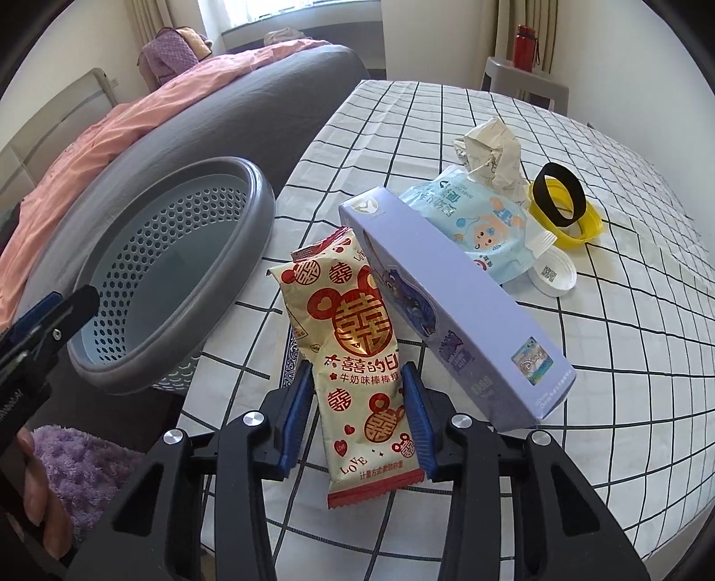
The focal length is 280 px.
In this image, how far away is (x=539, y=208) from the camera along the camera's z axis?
17.8 centimetres

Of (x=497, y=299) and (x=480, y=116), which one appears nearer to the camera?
(x=497, y=299)

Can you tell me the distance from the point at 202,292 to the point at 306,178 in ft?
0.457

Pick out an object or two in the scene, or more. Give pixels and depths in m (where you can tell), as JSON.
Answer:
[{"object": "purple box", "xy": [452, 304], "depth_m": 0.111}, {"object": "light blue wipes pack", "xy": [487, 224], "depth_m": 0.154}, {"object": "white lid", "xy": [554, 277], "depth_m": 0.161}, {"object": "flat blue-patterned packet", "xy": [291, 358], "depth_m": 0.147}, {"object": "checked table", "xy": [626, 358]}, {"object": "basket", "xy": [179, 277], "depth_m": 0.346}]

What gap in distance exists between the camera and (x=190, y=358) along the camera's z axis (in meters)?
0.149

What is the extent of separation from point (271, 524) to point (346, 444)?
0.067 metres

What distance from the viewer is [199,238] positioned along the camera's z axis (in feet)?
1.089

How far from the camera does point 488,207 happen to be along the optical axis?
0.499ft

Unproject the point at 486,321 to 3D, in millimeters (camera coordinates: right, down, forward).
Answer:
(54, 9, 105)

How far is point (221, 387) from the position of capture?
0.453 feet

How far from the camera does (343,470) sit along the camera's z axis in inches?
3.82

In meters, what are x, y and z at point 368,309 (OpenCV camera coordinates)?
(0.005, 0.004, 0.116)

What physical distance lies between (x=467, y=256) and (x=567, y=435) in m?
0.120

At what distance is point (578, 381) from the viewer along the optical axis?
122 millimetres

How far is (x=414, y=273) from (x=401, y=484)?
0.096 metres

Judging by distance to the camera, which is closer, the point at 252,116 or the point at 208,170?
the point at 208,170

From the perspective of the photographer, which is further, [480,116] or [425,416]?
[480,116]

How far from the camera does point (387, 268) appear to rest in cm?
13.9
